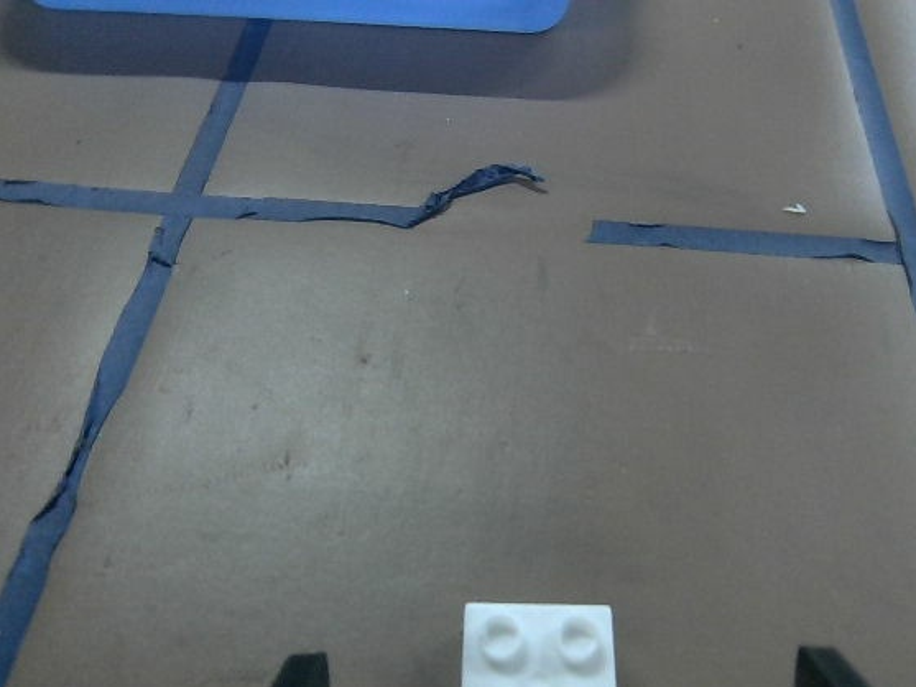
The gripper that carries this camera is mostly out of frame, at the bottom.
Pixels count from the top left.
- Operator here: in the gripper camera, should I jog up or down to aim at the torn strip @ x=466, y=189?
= up
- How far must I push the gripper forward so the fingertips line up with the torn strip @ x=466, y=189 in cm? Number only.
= 10.9
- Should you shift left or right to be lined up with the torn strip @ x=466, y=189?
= left
